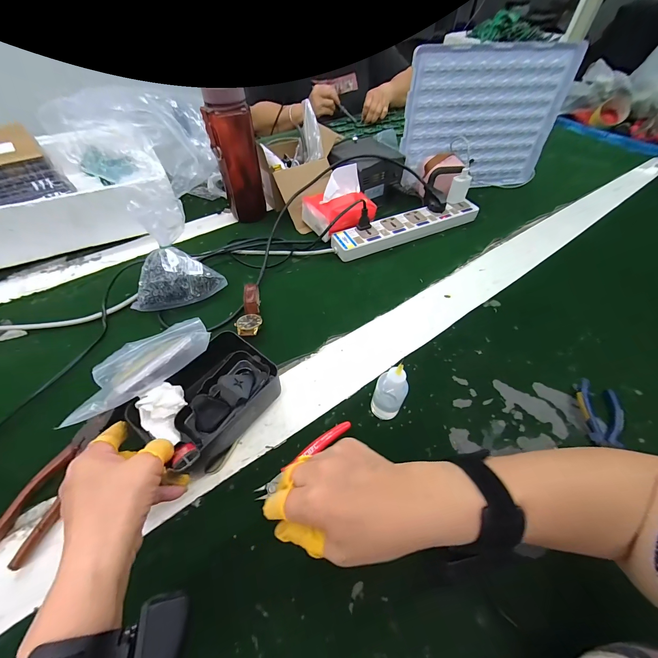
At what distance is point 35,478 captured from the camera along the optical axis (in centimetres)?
31.3

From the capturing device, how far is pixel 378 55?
1058 mm

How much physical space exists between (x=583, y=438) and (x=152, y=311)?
2.001 ft

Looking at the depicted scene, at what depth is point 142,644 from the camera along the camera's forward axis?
0.608 ft

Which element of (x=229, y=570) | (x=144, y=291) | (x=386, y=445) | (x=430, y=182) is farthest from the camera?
(x=430, y=182)

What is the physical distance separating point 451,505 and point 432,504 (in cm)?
1.3

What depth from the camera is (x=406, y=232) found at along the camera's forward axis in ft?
1.887

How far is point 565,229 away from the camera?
60.5 centimetres

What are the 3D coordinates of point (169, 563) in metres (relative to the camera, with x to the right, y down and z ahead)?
(-0.149, 0.219, 0.279)

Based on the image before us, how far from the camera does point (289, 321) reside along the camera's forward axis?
0.464 m

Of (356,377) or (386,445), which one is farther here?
(356,377)

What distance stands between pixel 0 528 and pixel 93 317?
0.886ft

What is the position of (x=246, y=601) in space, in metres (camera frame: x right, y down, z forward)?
(-0.073, 0.243, 0.266)

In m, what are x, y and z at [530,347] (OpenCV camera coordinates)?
(0.300, 0.027, 0.445)

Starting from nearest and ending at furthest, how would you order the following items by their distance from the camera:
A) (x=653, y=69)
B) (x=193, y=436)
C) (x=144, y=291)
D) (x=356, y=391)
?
(x=193, y=436)
(x=356, y=391)
(x=144, y=291)
(x=653, y=69)

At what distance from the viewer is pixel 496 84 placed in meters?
0.597

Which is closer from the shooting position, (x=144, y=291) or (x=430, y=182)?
(x=144, y=291)

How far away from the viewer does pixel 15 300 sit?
1.584 ft

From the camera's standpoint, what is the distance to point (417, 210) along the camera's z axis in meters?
0.604

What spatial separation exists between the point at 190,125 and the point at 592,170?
103.2 cm

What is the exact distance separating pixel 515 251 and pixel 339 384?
1.495 ft

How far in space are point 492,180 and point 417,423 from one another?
65.1 centimetres

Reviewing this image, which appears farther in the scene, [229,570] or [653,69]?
[653,69]
